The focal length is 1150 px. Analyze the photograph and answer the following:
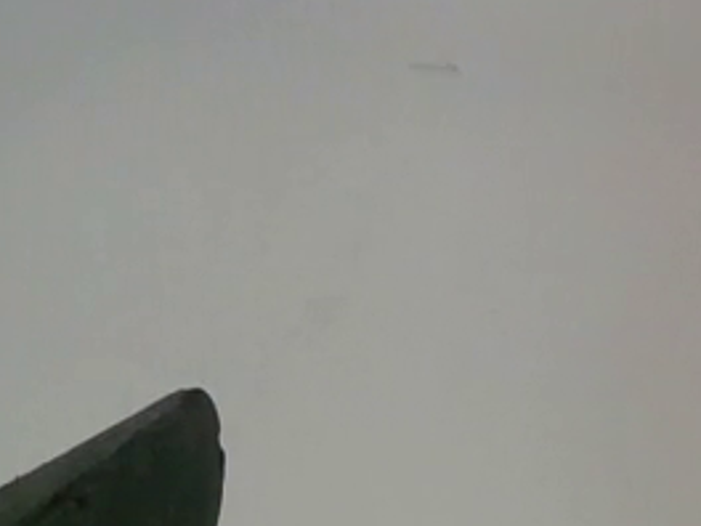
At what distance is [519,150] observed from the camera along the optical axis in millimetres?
320

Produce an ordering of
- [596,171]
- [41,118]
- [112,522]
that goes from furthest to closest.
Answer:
[596,171] > [41,118] > [112,522]

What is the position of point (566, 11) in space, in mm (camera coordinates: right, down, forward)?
(63, -73, 327)

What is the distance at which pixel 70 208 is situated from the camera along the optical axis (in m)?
0.30

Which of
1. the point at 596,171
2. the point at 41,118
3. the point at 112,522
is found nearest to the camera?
the point at 112,522

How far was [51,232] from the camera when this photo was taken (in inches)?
11.71

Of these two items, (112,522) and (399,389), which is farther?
(399,389)

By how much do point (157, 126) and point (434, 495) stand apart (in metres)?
0.12

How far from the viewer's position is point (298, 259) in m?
0.31

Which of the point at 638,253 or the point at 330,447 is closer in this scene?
the point at 330,447

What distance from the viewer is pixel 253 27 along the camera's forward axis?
1.020 ft

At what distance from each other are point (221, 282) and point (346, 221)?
36 mm

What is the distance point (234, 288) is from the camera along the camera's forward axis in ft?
1.00

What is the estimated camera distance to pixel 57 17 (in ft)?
0.99

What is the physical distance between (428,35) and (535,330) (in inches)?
3.41

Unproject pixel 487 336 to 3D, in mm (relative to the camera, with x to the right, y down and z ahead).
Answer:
(38, 20, 314)

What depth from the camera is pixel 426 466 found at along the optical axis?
307 millimetres

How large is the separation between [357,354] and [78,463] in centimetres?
18.9

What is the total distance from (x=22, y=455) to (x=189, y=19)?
11.6cm

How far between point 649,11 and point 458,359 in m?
0.12

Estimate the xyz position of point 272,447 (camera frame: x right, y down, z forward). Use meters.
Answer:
(-0.019, 0.047, 0.301)

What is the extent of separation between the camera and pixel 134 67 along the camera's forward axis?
1.000ft

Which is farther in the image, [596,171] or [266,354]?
[596,171]
